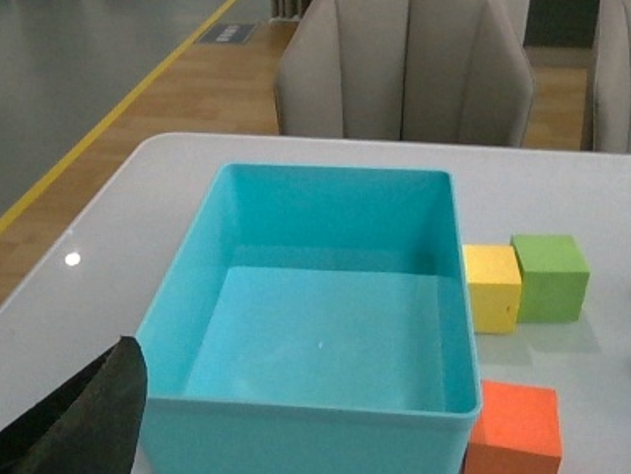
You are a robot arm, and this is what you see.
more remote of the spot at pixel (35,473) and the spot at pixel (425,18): the spot at pixel (425,18)
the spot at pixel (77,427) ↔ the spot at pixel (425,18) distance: 100.9 cm
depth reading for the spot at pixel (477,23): 98.1 cm
